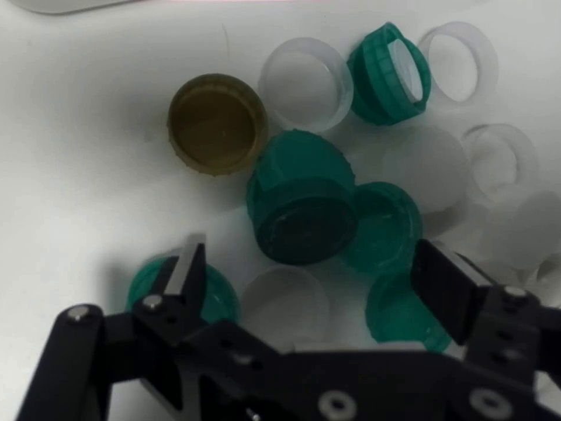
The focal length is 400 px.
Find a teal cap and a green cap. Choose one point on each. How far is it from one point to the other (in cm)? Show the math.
Teal cap: pixel (222, 302), depth ≈ 16.0 cm
Green cap: pixel (378, 255), depth ≈ 17.8 cm
Difference across the image ≈ 7.1 cm
Depth difference = 17.8 − 16.0 = 1.8 cm
Distance = √(difference across the image² + depth difference²) = √(7.1² + 1.8²) = 7.3 cm
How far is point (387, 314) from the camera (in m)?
0.179
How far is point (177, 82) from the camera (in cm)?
16.7
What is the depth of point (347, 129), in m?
0.183
